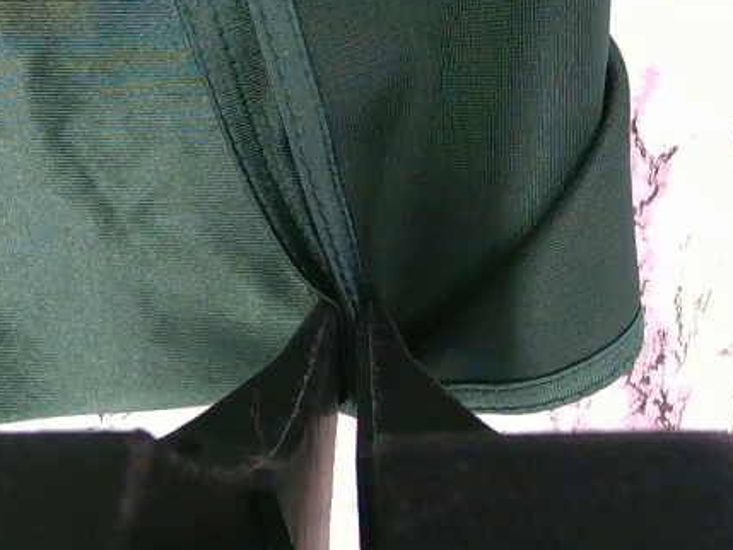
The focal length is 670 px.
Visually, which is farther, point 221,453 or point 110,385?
point 110,385

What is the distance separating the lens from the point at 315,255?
13.6 cm

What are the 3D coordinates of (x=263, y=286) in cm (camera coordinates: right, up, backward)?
(-2.1, -0.2, -14.2)

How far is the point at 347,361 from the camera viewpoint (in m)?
0.141

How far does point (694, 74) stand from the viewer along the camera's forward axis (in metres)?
0.124

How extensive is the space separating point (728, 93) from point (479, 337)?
68 mm

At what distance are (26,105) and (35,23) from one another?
1.6 centimetres

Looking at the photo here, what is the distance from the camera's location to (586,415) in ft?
0.548

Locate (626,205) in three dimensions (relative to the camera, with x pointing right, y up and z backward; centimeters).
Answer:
(5.2, 1.4, -13.2)

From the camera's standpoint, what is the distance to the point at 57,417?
16.2cm

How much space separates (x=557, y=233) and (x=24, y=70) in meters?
0.105

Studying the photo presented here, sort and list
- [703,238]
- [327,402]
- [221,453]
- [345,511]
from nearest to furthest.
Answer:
[221,453] < [327,402] < [703,238] < [345,511]

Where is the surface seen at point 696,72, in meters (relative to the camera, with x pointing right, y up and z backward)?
(0.063, 0.039, -0.124)

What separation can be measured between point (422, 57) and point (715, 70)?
2.23 inches

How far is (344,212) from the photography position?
13.2 cm

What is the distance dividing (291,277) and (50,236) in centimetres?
5.2

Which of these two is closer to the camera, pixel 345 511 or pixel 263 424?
pixel 263 424

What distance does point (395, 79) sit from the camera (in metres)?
0.120

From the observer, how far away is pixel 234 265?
140 millimetres

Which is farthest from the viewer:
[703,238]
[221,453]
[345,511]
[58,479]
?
[345,511]

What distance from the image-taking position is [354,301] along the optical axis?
13.8cm
